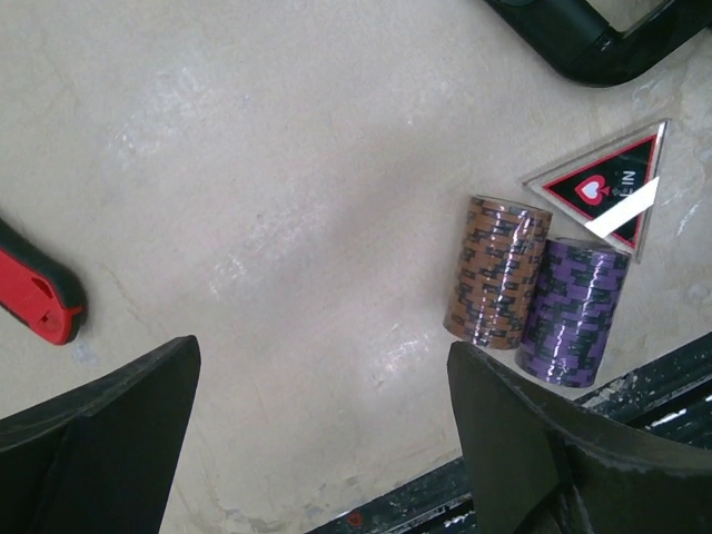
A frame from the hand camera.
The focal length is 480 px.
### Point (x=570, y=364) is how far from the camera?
22.9 centimetres

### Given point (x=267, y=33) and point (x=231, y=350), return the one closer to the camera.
point (x=267, y=33)

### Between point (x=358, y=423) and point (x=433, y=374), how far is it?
5.6 centimetres

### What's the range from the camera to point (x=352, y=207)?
26.0 centimetres

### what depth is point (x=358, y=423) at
29.2 centimetres

